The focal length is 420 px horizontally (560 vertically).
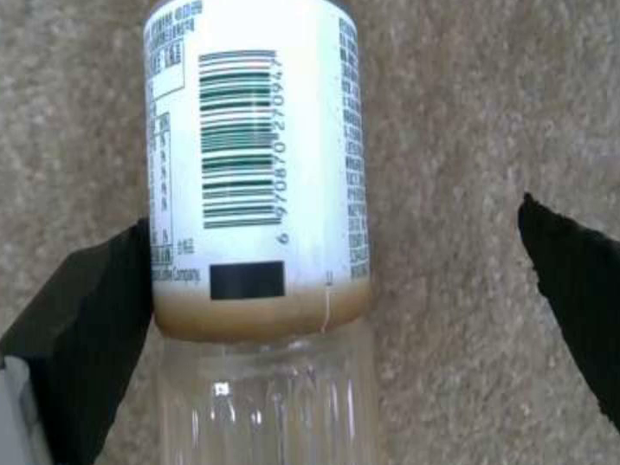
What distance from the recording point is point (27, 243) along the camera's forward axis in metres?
0.129

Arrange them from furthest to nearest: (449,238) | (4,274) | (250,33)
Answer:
(449,238) → (4,274) → (250,33)

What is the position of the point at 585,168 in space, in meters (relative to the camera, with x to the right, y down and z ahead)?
(0.111, -0.019, 0.166)

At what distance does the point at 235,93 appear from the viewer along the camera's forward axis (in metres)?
0.093

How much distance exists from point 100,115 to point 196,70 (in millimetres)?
54

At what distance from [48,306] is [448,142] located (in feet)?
0.434

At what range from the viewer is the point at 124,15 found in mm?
132

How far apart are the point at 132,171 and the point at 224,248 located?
0.059m

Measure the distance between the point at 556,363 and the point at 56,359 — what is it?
170mm

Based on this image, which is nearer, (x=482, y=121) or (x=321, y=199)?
(x=321, y=199)

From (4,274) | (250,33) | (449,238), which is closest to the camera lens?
(250,33)

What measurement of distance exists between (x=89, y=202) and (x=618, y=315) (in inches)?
5.61

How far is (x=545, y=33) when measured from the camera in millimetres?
160

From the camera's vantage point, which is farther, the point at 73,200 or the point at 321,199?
the point at 73,200

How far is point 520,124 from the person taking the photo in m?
0.161

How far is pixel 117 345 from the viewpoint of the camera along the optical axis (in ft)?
0.314

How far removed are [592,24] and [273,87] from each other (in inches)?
5.59

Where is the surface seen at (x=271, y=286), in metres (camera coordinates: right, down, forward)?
(-0.008, 0.009, 0.093)

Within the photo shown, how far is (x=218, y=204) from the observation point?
0.094 meters

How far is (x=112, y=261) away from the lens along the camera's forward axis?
0.310 feet

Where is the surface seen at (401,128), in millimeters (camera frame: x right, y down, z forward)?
(34, -29, 155)

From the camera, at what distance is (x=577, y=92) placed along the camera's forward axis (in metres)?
0.163

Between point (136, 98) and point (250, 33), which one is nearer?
point (250, 33)
